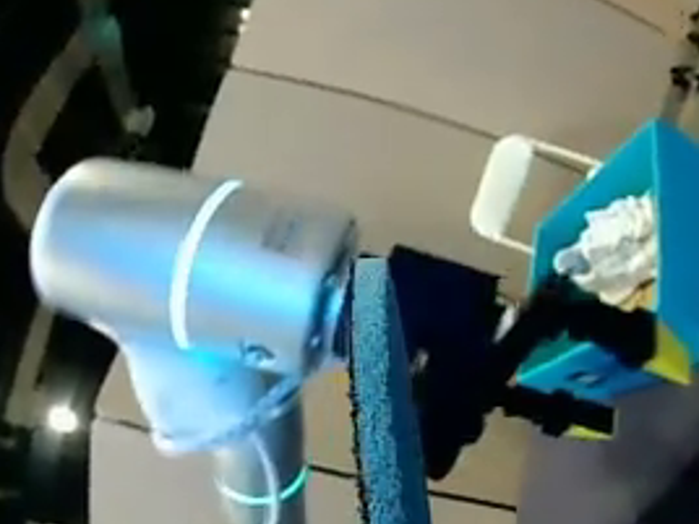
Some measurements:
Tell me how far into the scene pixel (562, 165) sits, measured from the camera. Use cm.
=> 214.9 centimeters
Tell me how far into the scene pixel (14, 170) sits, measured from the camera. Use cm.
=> 422.8 centimeters
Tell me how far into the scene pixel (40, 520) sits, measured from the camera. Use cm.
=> 505.0 centimeters
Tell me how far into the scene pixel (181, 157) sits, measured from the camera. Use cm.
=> 524.0 centimeters
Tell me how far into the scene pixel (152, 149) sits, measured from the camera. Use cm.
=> 519.4 centimeters
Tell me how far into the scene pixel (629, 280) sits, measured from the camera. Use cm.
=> 76.8 centimeters
